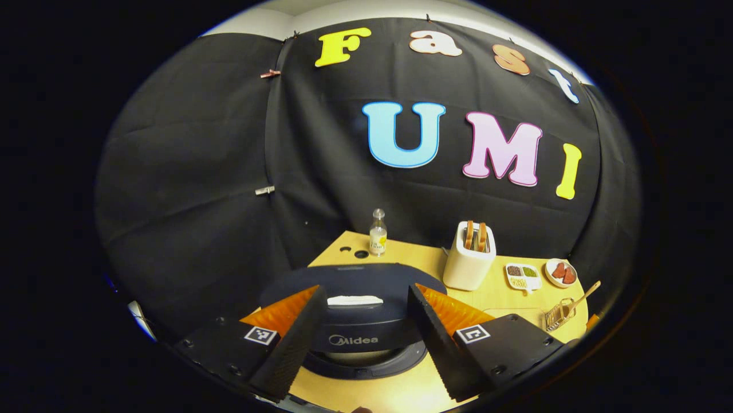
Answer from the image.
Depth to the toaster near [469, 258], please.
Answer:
0.430 meters or so.
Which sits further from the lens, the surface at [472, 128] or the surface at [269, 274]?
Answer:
The surface at [269, 274].
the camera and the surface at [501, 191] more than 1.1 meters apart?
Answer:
no
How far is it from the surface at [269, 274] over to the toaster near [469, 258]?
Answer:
That's roughly 1.001 meters.
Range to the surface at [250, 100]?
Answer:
Estimated at 0.614 meters.
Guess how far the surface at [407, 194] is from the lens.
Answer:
The depth is 0.723 meters.
